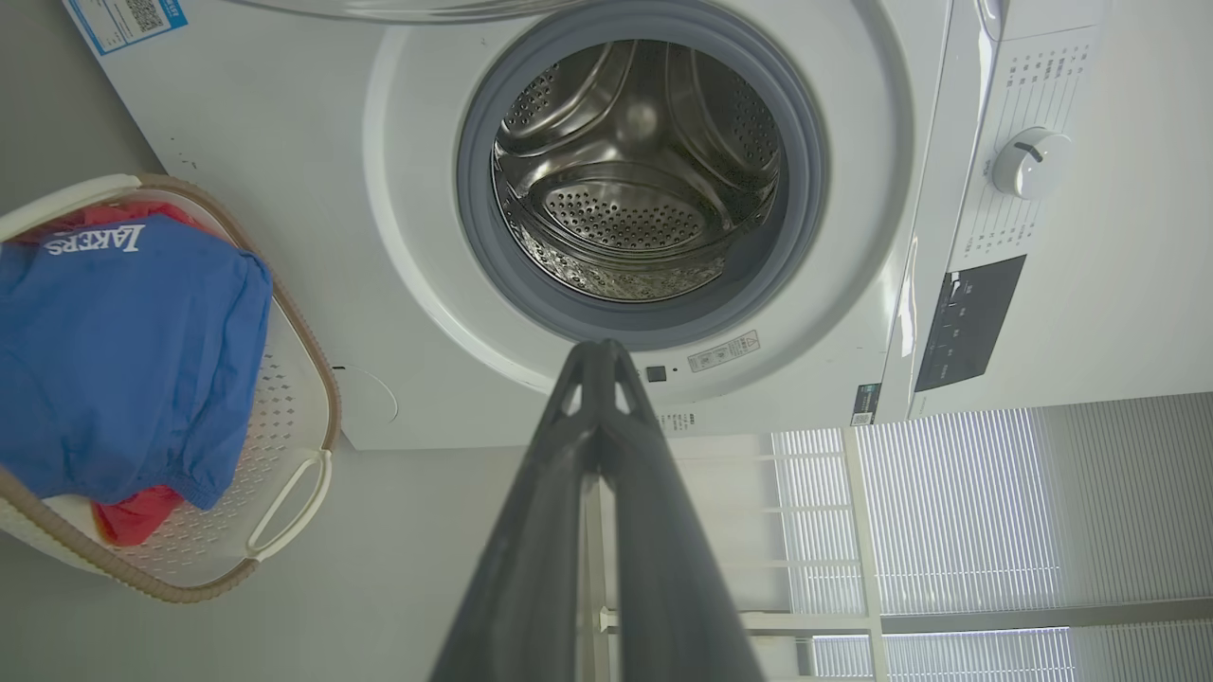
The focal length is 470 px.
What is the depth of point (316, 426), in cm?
49.4
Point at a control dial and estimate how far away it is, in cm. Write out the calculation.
Location: (1034, 159)
Edge pixels: (1021, 197), (1044, 127)
Span in the image = sqrt((1044 - 1021)^2 + (197 - 127)^2) = 74 px
Physical span: about 5.9 cm
Distance = focal length * physical span / span in the image = 470 * 5.9 / 74 = 37.5 cm
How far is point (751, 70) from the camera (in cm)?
38.0
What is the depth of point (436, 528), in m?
0.93
